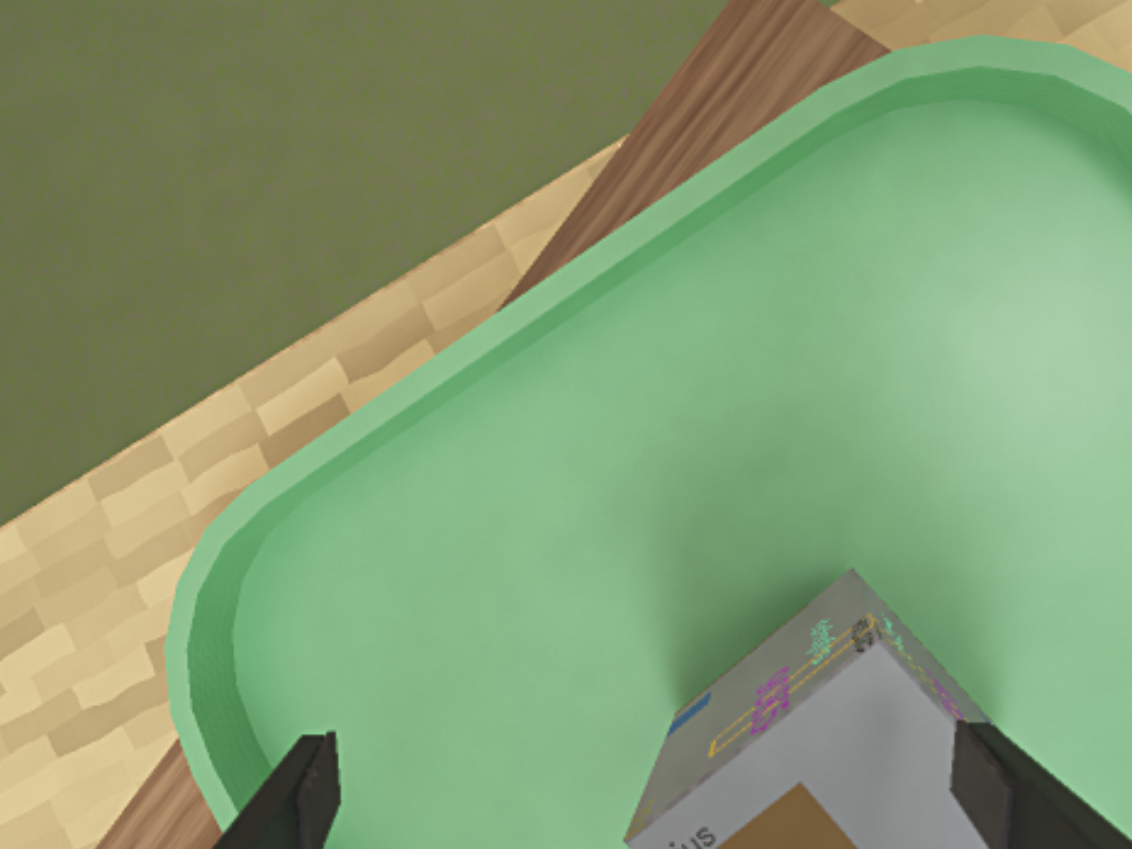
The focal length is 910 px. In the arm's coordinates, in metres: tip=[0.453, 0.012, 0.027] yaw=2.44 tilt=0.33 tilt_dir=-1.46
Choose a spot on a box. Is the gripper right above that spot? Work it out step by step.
Box: pixel (828, 830)
Spot straight below the gripper: (715, 604)
Offset right in the image ~ 0.026 m
Offset up in the image ~ -0.025 m
Image right, in the arm's axes = (cos(yaw), sin(yaw)) = (cos(2.44), sin(2.44)) = (-0.764, 0.645)
Image up, in the arm's axes = (-sin(yaw), cos(yaw)) = (-0.645, -0.764)
Move = offset right * image right + offset up * image up = 0.026 * (-0.764, 0.645) + (-0.025) * (-0.645, -0.764) = (-0.004, 0.036) m
Goal = tip + move = (0.453, 0.012) + (-0.004, 0.036) = (0.449, 0.048) m
Length of the move = sqrt((-0.004)**2 + 0.036**2) = 0.036 m
Lined up (within 0.02 m)? 0.036 >= 0.02, so no
